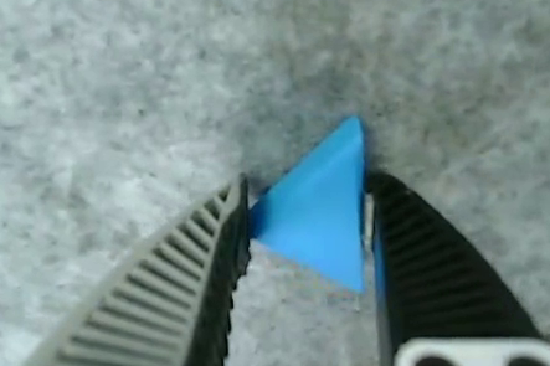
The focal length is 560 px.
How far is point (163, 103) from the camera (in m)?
0.102
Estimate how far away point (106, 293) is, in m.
0.090
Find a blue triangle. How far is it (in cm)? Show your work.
Pixel: (315, 209)
Opposite edges: (257, 202), (363, 204)
Apparent span = sqrt((363 - 257)^2 + (204 - 202)^2) = 106 px
Real span ≈ 2.2 cm
Distance = focal length * real span / apparent span = 560 * 2.2 / 106 = 11.6 cm
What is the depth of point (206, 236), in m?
0.102
